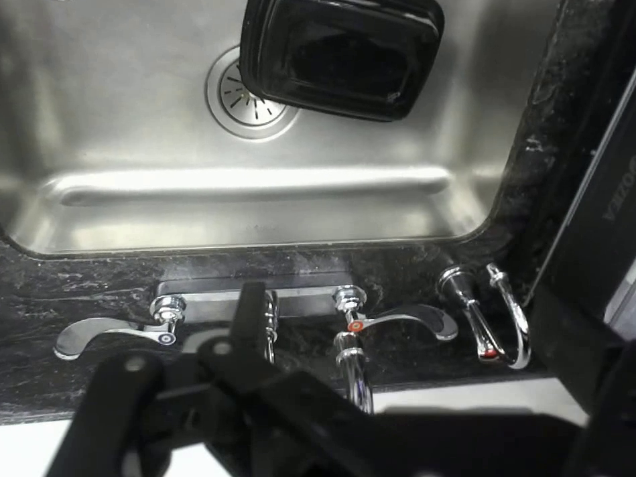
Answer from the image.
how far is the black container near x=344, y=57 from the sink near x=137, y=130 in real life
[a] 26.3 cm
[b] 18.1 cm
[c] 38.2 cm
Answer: [a]
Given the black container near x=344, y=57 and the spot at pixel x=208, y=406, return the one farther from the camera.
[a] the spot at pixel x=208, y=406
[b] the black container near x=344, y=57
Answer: [b]
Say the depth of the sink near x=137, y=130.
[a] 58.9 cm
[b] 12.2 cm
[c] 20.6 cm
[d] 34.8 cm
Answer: [a]
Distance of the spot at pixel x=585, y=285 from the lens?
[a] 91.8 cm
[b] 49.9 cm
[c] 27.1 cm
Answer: [b]
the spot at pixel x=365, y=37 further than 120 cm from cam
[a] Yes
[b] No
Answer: [b]
